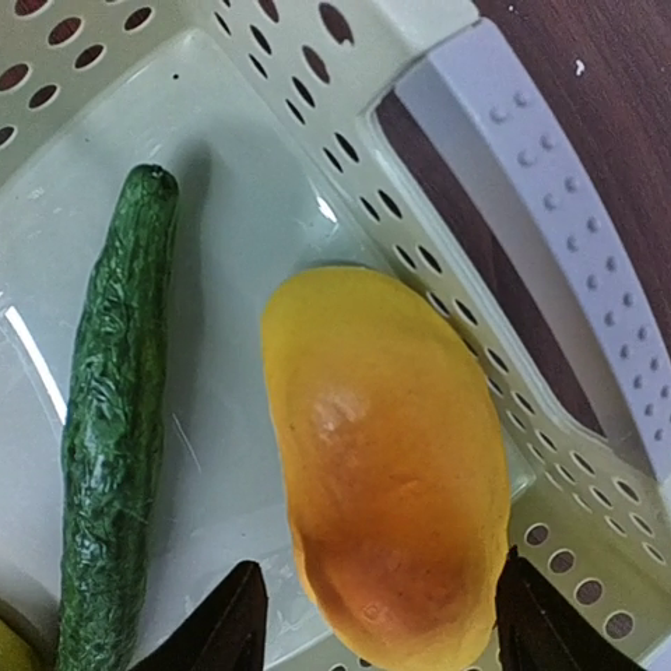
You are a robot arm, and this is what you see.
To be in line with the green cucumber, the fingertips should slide 6.4 centimetres to the left.
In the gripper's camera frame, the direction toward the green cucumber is up.
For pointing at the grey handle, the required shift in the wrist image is up.
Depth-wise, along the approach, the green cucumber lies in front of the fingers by 2.0 centimetres.
